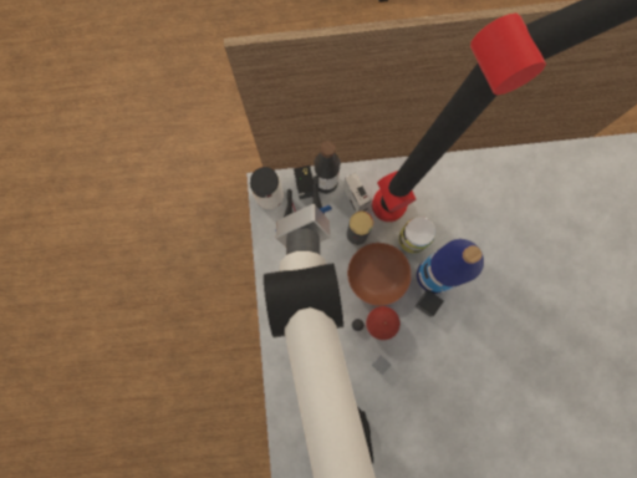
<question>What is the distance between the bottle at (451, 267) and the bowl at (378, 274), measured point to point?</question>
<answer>0.27 m</answer>
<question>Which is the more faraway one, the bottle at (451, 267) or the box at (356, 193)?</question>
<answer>the box</answer>
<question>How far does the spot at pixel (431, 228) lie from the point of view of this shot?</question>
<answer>1.16 m</answer>
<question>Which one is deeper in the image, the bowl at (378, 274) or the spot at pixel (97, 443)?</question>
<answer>the spot at pixel (97, 443)</answer>
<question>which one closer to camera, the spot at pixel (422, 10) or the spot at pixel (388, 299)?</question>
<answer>the spot at pixel (388, 299)</answer>
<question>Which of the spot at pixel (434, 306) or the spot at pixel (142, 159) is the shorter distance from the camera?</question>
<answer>the spot at pixel (434, 306)</answer>
